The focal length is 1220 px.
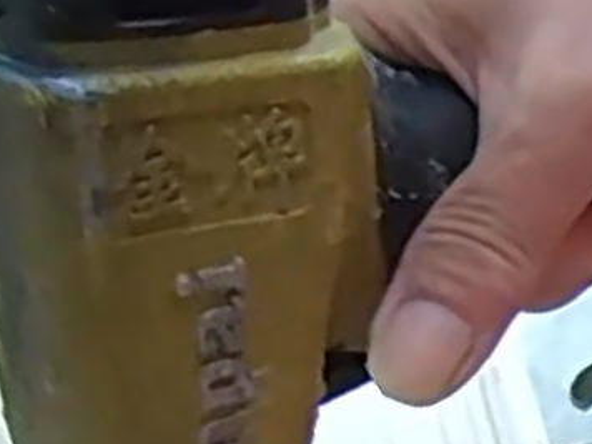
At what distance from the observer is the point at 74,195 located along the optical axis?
0.173 m

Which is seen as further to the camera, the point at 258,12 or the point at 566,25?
the point at 566,25

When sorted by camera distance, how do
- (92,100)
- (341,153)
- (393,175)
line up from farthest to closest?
(393,175) > (341,153) > (92,100)

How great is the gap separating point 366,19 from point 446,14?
0.015m

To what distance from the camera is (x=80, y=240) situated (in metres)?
0.175

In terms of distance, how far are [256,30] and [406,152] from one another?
0.042 m

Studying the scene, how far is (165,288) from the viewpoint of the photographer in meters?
0.183

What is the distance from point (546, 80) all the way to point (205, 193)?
0.205ft

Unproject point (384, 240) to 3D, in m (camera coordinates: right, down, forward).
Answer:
(0.016, 0.003, 0.218)

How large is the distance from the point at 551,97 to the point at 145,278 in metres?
0.074

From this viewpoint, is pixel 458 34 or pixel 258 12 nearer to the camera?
pixel 258 12

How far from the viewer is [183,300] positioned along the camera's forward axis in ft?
0.604

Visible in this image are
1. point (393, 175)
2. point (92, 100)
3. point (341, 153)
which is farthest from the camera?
point (393, 175)

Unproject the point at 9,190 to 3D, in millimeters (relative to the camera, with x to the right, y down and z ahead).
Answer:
(-42, -5, 179)

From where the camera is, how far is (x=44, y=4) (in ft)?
0.562

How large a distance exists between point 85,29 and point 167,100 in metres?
0.015

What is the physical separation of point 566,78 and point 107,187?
0.079m

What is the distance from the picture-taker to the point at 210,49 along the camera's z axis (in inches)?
7.09

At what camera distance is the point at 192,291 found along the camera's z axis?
18.4 centimetres

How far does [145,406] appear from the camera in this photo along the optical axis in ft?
0.620

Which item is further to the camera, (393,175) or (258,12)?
(393,175)

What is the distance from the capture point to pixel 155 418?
191 mm

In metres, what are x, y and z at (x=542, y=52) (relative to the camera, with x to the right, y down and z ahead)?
(0.042, -0.029, 0.206)
